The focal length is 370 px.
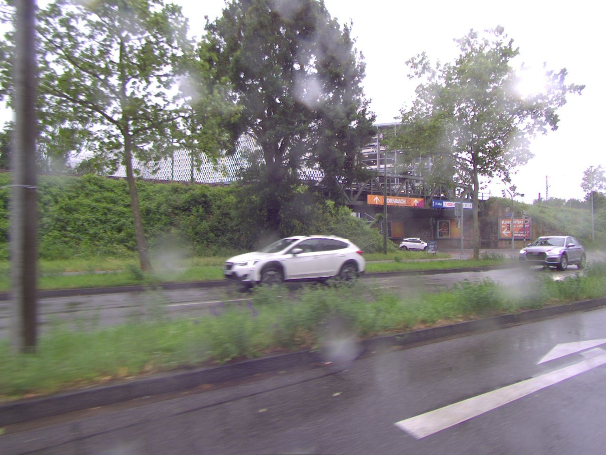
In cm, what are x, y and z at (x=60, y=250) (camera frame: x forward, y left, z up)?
(2044, 1332, -119)

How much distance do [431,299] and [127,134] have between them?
11033 millimetres

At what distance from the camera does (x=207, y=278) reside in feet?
38.8

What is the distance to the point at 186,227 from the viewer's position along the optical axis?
2516cm

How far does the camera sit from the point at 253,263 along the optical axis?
1057 centimetres

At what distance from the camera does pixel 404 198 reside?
148 ft

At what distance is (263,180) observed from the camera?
24336 millimetres

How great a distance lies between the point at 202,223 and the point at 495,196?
4294 centimetres

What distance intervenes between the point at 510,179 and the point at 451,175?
379cm

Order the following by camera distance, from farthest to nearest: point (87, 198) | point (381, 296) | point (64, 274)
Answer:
point (87, 198) → point (64, 274) → point (381, 296)

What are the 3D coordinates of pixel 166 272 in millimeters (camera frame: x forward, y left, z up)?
(11821, 4320, -1369)

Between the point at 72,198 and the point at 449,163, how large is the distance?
81.2ft

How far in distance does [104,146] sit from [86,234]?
972cm

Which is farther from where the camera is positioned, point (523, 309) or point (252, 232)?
point (252, 232)

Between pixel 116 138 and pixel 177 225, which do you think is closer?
pixel 116 138

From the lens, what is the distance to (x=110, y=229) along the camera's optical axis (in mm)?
23839

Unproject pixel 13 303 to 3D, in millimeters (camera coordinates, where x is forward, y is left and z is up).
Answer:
(9428, 7335, -1849)

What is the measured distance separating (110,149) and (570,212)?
6539 cm

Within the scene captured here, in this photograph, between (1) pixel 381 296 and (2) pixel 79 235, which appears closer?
(1) pixel 381 296

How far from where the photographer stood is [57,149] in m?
13.5

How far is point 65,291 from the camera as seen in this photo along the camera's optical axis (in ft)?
32.0

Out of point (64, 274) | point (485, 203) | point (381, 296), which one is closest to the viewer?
point (381, 296)

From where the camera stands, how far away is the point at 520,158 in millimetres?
22920
